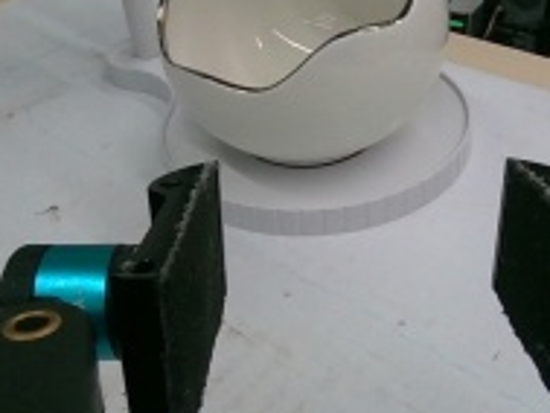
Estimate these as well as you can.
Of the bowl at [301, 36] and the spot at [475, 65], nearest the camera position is the bowl at [301, 36].
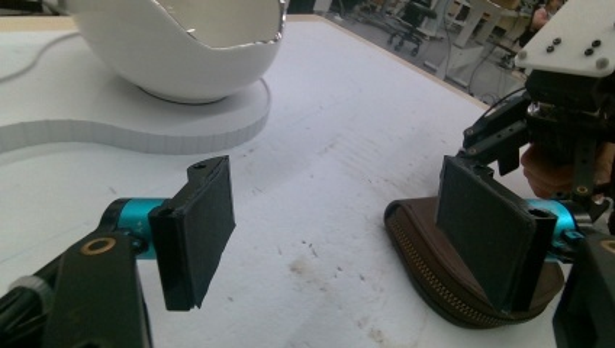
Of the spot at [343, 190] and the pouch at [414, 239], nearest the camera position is the pouch at [414, 239].
